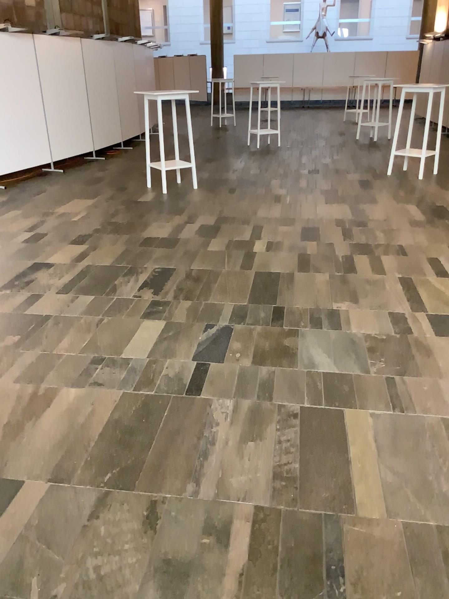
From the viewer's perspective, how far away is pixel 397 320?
120 inches

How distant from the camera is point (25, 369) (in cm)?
263

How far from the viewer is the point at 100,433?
7.08ft

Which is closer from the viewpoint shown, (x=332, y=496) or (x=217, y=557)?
(x=217, y=557)

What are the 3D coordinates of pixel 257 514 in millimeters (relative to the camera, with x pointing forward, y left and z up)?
(1735, -118, -775)

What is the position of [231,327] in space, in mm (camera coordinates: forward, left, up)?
(3014, -48, -210)

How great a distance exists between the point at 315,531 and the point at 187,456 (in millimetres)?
589

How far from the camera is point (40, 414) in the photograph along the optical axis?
228 cm

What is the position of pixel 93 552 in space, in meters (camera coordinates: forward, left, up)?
(1.62, 0.43, -0.85)

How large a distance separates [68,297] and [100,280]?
1.07 ft

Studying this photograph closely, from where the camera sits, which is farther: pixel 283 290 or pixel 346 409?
pixel 283 290

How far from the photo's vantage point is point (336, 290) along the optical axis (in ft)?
11.5

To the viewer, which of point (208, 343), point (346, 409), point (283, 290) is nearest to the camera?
point (346, 409)

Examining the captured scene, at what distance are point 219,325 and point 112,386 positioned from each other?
0.82 meters

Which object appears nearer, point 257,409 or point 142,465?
point 142,465

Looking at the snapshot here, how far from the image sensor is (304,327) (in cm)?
300

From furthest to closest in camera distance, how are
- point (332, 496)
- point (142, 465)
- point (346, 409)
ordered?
point (346, 409) > point (142, 465) > point (332, 496)

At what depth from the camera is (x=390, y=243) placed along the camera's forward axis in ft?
14.3

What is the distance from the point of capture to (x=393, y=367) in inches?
102

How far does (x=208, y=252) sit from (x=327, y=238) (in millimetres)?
1114

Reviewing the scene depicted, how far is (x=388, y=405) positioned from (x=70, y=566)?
1.48 m

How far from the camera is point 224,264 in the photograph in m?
3.96

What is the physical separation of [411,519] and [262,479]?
54 cm
